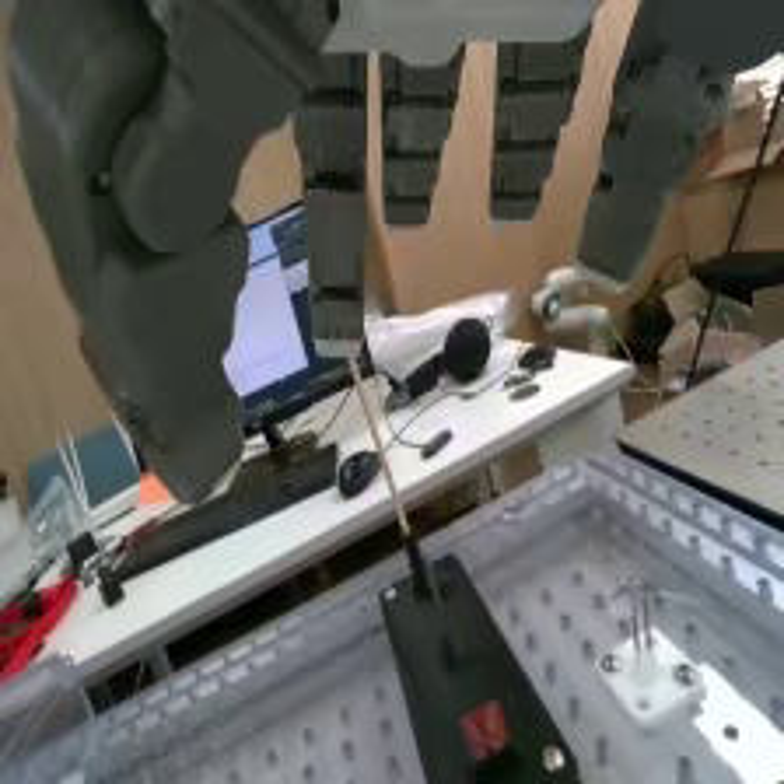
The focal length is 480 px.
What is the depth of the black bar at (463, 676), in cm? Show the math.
Real size ≈ 6.8 cm
Edges: (407, 709), (510, 650)
Apparent size = √((510 − 407)² + (709 − 650)²) = 119 px
Depth = focal length × real size / apparent size = 480 × 6.8 / 119 = 27.4 cm
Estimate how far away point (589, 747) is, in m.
0.232
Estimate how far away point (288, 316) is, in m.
1.048
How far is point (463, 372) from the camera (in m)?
1.055
